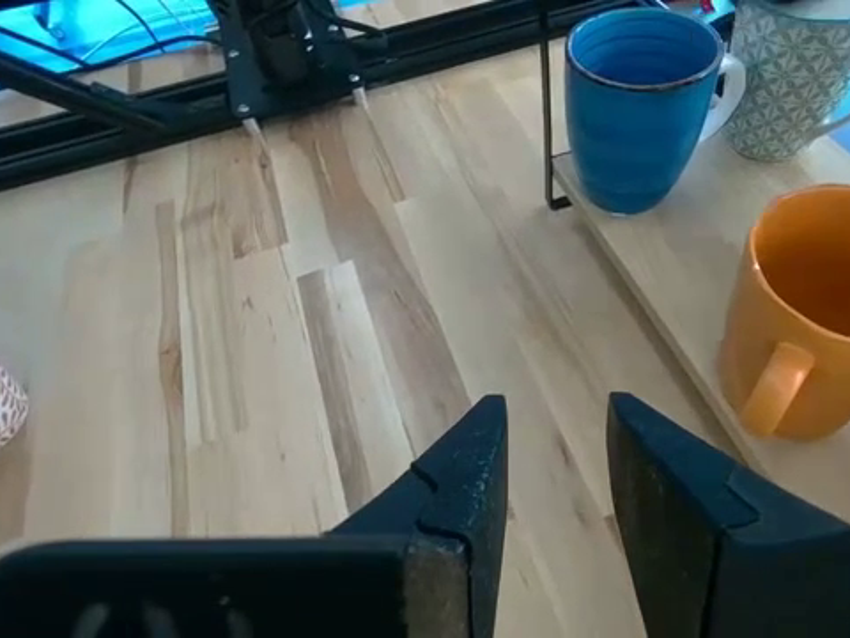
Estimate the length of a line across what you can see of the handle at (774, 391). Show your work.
Physical size ≈ 3.7 cm
Endpoints: (752, 432), (799, 348)
Size in pixels = √((799 − 752)² + (432 − 348)²) = 96 px
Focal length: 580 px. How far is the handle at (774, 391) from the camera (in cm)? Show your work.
Distance = focal length × physical size / size in pixels = 580 × 3.7 / 96 = 22.4 cm
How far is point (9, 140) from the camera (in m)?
0.535
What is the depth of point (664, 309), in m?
0.338
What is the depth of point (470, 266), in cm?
42.9
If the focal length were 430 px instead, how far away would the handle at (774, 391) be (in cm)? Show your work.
Distance = focal length × physical size / size in pixels = 430 × 3.7 / 96 = 16.6 cm
